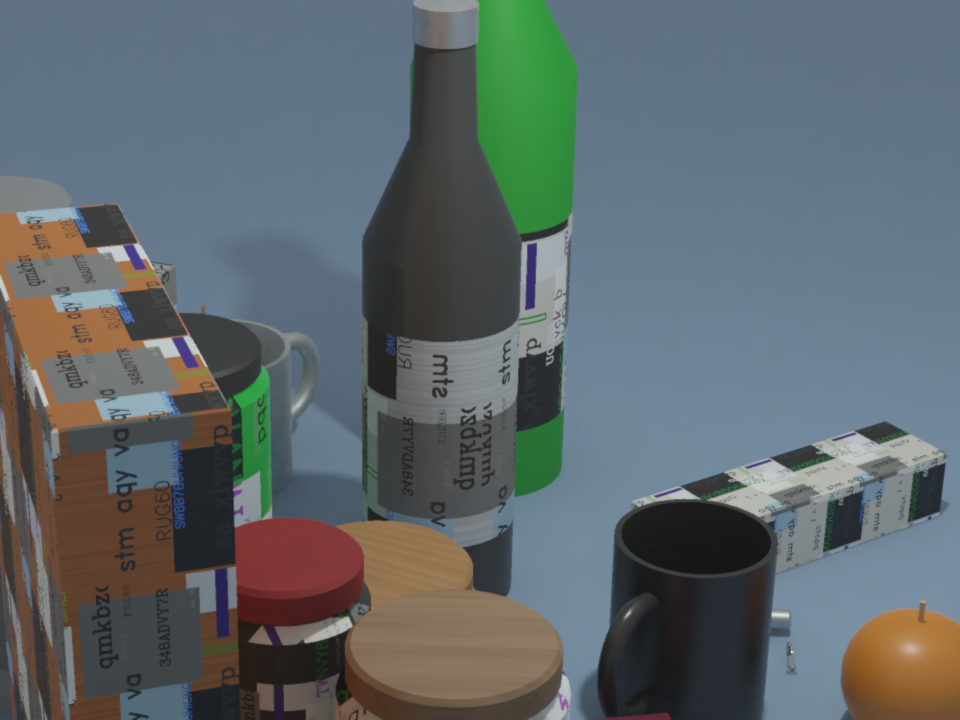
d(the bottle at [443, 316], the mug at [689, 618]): 18 cm
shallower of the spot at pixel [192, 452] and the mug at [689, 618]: the spot at pixel [192, 452]
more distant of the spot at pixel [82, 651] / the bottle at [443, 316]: the bottle at [443, 316]
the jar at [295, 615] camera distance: 79 cm
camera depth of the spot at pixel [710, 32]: 206 cm
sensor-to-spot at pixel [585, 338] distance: 138 cm
